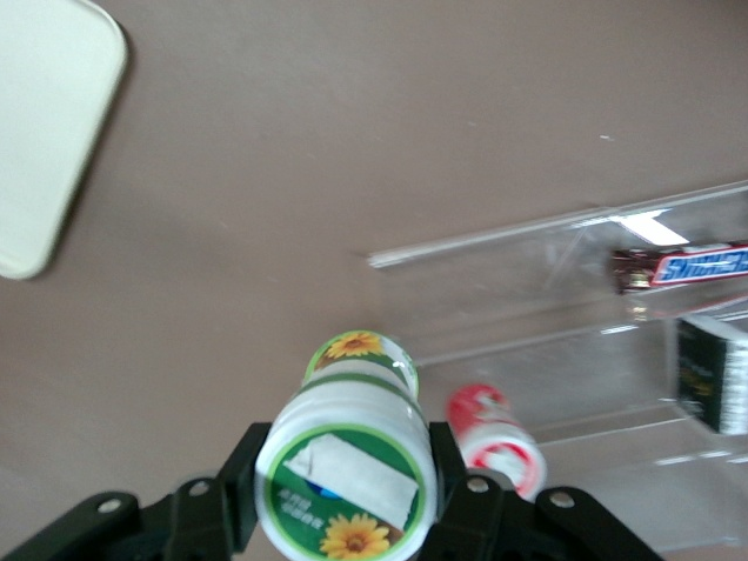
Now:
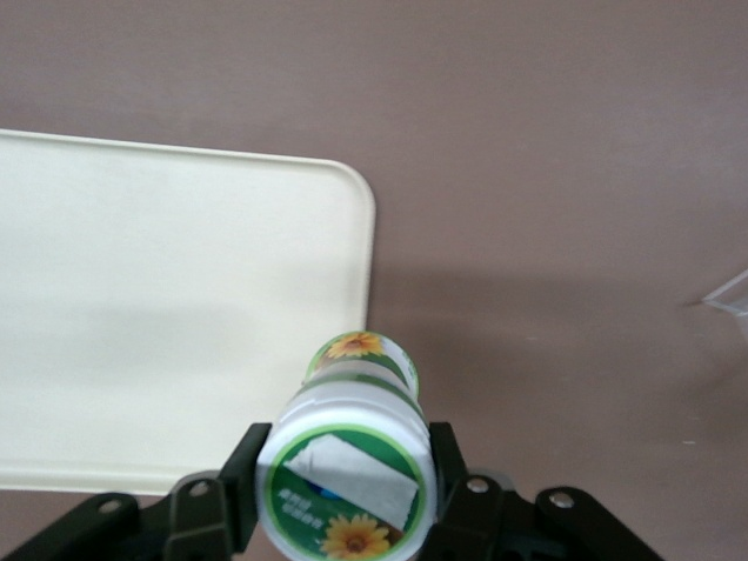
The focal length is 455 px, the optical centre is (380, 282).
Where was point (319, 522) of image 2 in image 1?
moved
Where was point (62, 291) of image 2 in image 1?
out of view
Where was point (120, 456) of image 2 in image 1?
out of view
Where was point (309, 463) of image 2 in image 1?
moved
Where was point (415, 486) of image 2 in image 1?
moved
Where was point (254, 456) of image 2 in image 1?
on the gripper
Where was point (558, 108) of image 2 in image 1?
[295, 49]
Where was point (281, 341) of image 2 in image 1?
[25, 136]
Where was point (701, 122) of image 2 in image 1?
[403, 110]
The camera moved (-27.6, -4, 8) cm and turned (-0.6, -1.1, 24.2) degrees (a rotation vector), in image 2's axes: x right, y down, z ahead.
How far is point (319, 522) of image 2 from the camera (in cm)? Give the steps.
Match in image 1: it moved, so can't triangulate
Depth ≈ 12.8 cm
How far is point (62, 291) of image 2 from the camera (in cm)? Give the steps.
Match in image 1: out of view, so can't triangulate
Depth ≈ 32.6 cm
